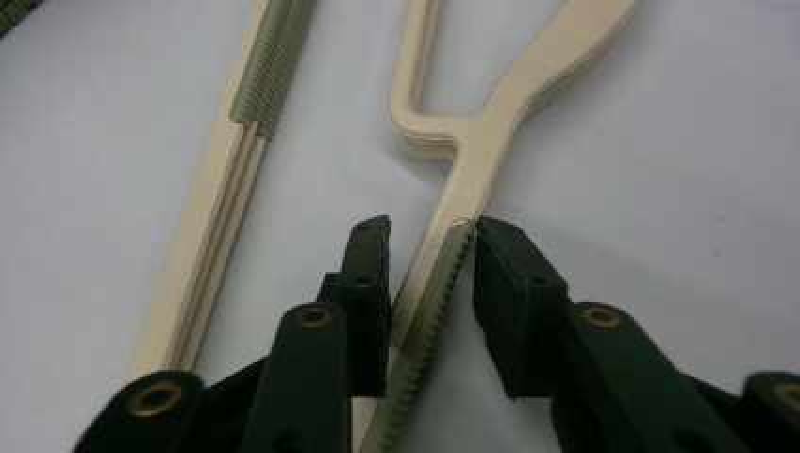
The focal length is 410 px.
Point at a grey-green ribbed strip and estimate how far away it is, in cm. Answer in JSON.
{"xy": [265, 82], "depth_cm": 14.2}
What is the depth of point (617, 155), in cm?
11.3
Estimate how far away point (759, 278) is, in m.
0.096
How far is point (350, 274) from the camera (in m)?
0.075
